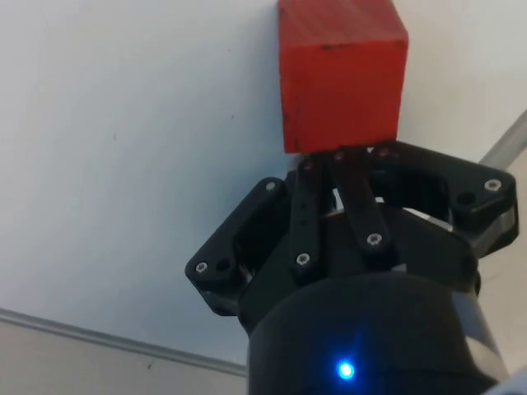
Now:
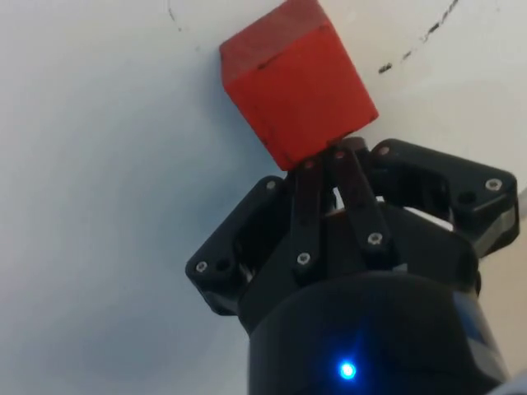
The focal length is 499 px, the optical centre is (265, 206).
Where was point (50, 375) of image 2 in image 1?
[47, 260]
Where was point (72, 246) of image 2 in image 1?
[35, 92]
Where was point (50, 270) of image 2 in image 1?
[18, 124]
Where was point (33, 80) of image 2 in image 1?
out of view
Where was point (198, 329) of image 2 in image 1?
[200, 207]
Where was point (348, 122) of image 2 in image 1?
moved
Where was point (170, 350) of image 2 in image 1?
[172, 232]
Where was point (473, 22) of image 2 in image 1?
out of view
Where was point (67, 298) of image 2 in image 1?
[44, 162]
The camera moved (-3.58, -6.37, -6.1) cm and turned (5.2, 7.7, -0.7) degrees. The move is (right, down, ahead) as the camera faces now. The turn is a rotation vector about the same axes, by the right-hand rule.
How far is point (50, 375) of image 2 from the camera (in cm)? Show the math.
In image 1: (47, 260)
Lens distortion: small
With the camera's turn undone = (47, 260) rotated by (-5.2, -7.7, 0.7) degrees = (-43, 309)
Shift in x = -43 - 50 = -93 px
Pixels from centre = -43 - 265 = -308 px
Depth = (focal length × move right - pixels from centre × move ahead) / shift = (499 × (-3.58) - (-308) × (-6.1)) / (-93) = (-1786.42 - 1878.8) / (-93) = -3665.22 / (-93) = 39.4 cm
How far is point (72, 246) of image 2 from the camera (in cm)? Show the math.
In image 1: (35, 92)
Lens distortion: small
With the camera's turn undone = (35, 92) rotated by (-5.2, -7.7, 0.7) degrees = (-46, 129)
Shift in x = -46 - 72 = -118 px
Pixels from centre = -46 - 265 = -311 px
Depth = (focal length × move right - pixels from centre × move ahead) / shift = (499 × (-3.58) - (-311) × (-6.1)) / (-118) = (-1786.42 - 1897.1) / (-118) = -3683.52 / (-118) = 31.2 cm
